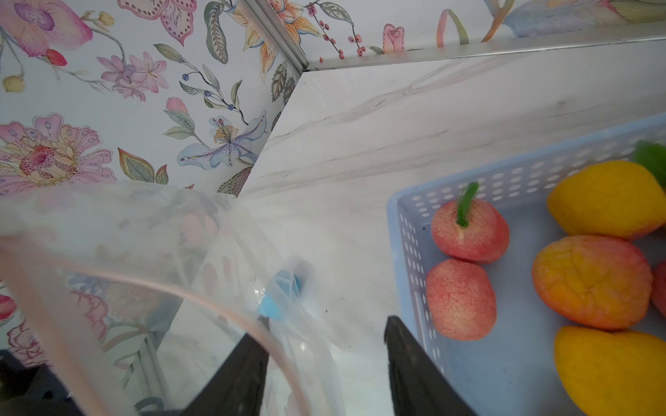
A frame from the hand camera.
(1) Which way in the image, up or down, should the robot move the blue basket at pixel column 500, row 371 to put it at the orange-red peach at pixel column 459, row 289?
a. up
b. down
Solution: a.
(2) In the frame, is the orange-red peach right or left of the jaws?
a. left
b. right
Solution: b.
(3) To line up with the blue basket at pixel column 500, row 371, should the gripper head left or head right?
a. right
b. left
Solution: a.
